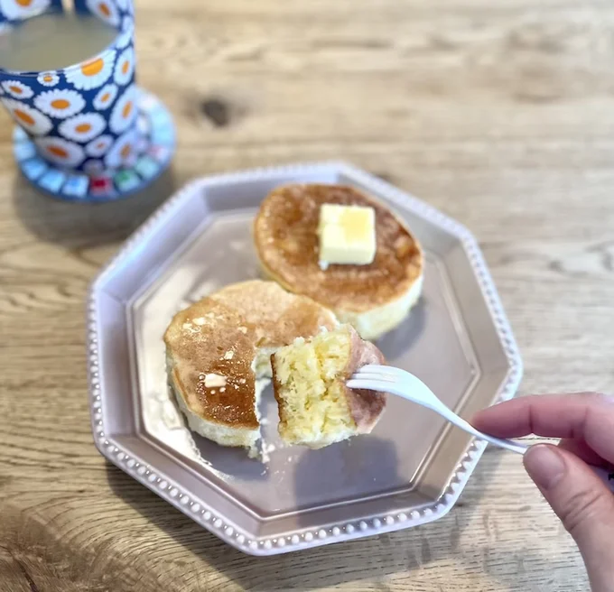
What depth does the camera see the thick fluffy pancake at pixel (337, 282) at? Answer in cm. Answer in a sentence.
The estimated depth of the thick fluffy pancake at pixel (337, 282) from the camera is 47.5 cm.
Estimate how far from the lens the pink octagonal plate is. Answer in cm. Answer in a sentence.
The distance between the lens and the pink octagonal plate is 44.2 cm.
What's the distance from my viewpoint to the butter pat? Answer in cm. Answer in a sentence.
Measured from the camera, the butter pat is 47.5 cm away.
What's the camera depth reading for the white plastic fork at pixel (420, 396)? Answer in cm. Answer in a sentence.
Looking through the camera, the white plastic fork at pixel (420, 396) is about 41.8 cm away.
Compare the point at (164, 383) with the point at (0, 171): which one is closer to the camera? Answer in a sentence.
Between the point at (164, 383) and the point at (0, 171), the one closer to the camera is the point at (164, 383).
The cut piece of pancake at pixel (233, 355) — depth? Answer in cm. Answer in a sentence.
The camera depth at the cut piece of pancake at pixel (233, 355) is 44.3 cm.
